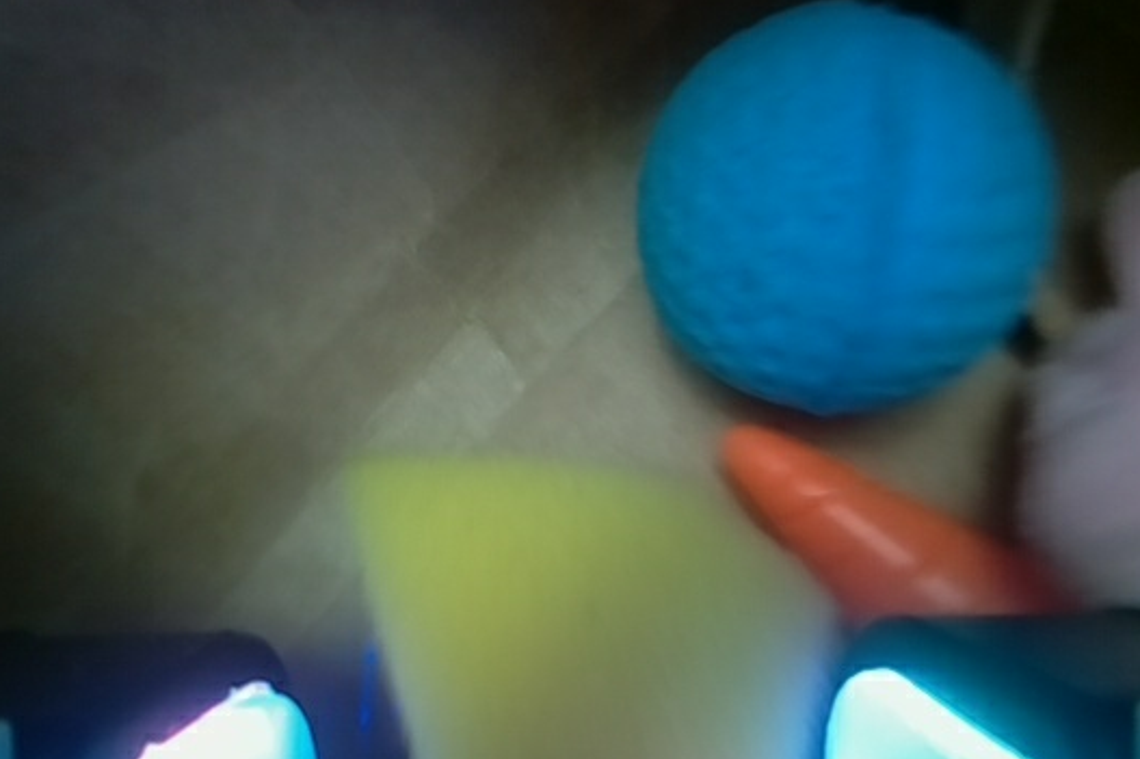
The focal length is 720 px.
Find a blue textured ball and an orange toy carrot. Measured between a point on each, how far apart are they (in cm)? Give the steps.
Blue textured ball: at (849, 206), depth ≈ 5.6 cm
Orange toy carrot: at (859, 530), depth ≈ 7.3 cm
Offset across the image ≈ 2.9 cm
Depth offset = 7.3 - 5.6 = 1.7 cm
Straight-line distance = sqrt(offset across the image^2 + depth offset^2) = sqrt(2.9^2 + 1.7^2) = 3.4 cm
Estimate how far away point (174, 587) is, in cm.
7.8
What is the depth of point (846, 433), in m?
0.085
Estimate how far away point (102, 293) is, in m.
0.070
